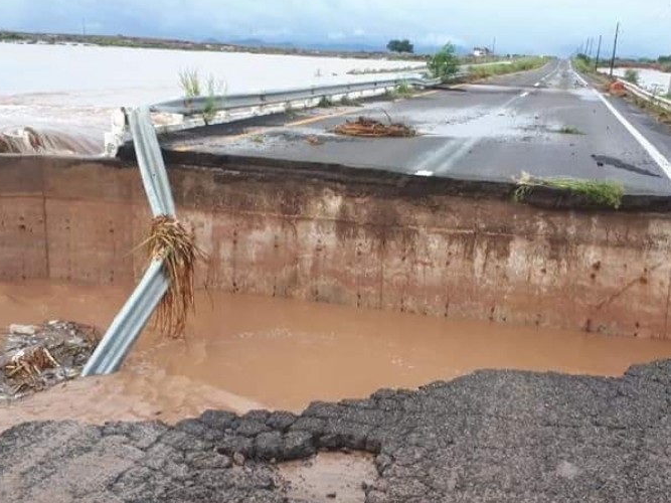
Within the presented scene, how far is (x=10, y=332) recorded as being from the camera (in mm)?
7006

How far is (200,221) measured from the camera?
800 centimetres

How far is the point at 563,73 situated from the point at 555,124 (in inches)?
2240

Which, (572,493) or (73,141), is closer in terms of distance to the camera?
(572,493)

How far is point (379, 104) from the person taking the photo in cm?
1849

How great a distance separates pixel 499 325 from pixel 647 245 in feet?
5.13

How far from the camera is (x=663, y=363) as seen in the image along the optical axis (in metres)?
5.14

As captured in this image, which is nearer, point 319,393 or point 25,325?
point 319,393

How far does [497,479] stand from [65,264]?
6354 millimetres

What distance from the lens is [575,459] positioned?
378 cm

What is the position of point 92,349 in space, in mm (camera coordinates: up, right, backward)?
(-888, -2201, -6644)

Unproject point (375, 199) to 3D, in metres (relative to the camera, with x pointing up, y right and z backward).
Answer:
(0.53, 0.41, -7.45)

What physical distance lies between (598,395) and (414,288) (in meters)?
2.97

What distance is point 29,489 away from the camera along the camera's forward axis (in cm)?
345

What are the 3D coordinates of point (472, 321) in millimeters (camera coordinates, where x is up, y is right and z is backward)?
(-692, 1355, -7177)

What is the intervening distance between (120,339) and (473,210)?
11.6 feet

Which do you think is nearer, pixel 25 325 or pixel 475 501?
pixel 475 501

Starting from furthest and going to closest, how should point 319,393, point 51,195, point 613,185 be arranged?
point 51,195
point 613,185
point 319,393

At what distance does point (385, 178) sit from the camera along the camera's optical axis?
743 cm

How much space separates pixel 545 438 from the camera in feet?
13.1

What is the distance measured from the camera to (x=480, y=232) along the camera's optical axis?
7.15m

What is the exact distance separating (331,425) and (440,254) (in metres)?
3.34

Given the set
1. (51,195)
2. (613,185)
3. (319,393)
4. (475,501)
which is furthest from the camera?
(51,195)
